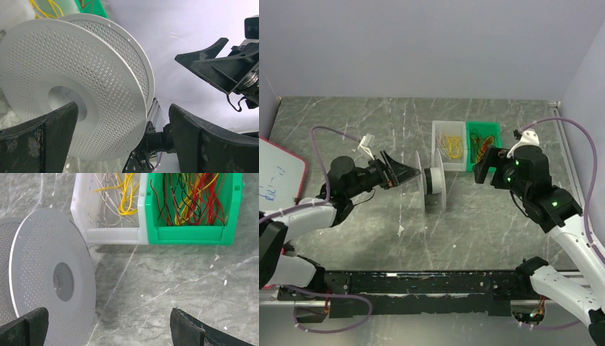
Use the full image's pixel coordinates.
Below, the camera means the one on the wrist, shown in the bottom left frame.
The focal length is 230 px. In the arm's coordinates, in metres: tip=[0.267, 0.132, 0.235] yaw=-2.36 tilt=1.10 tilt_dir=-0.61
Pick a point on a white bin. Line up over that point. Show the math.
White bin: at (108, 236)
Spot straight below the gripper: (162, 323)
Gap right in the picture ~ -0.075 m
Gap up in the picture ~ 0.143 m
Picture right, in the arm's axes = (cos(yaw), sin(yaw)) = (cos(-2.36), sin(-2.36)) = (-0.710, -0.704)
Picture up, in the arm's axes = (-sin(yaw), cos(yaw)) = (0.704, -0.710)
Move = gap right * picture right + gap up * picture up = -0.075 * (-0.710, -0.704) + 0.143 * (0.704, -0.710) = (0.154, -0.049) m
Target = tip + move = (0.267, 0.132) + (0.154, -0.049) = (0.421, 0.083) m
Distance to move = sqrt(0.154**2 + (-0.049)**2) = 0.162 m
Lined up to begin with (within 0.02 m)? 0.162 >= 0.02, so no
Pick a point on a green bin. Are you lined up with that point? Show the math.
Green bin: at (188, 234)
Spot straight below the gripper: (162, 323)
Gap right in the picture ~ 0.050 m
Gap up in the picture ~ 0.126 m
Picture right, in the arm's axes = (cos(yaw), sin(yaw)) = (cos(-2.36), sin(-2.36)) = (-0.710, -0.704)
Picture up, in the arm's axes = (-sin(yaw), cos(yaw)) = (0.704, -0.710)
Move = gap right * picture right + gap up * picture up = 0.050 * (-0.710, -0.704) + 0.126 * (0.704, -0.710) = (0.053, -0.125) m
Target = tip + move = (0.267, 0.132) + (0.053, -0.125) = (0.320, 0.007) m
Distance to move = sqrt(0.053**2 + (-0.125)**2) = 0.136 m
Lined up (within 0.02 m)? 0.136 >= 0.02, so no
